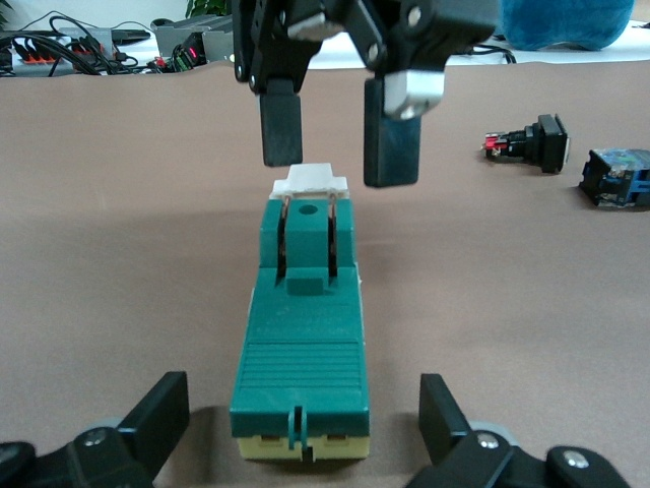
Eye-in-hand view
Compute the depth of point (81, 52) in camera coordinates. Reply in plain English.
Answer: It's 67.9cm away.
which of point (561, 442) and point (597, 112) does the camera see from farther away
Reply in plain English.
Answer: Looks like point (597, 112).
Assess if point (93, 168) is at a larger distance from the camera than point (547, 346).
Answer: yes
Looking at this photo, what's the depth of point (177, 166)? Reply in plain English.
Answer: Its depth is about 33.6cm.
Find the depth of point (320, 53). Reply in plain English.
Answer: Approximately 74.8cm.
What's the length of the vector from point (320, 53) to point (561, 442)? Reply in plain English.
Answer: Around 75.9cm, point to point.
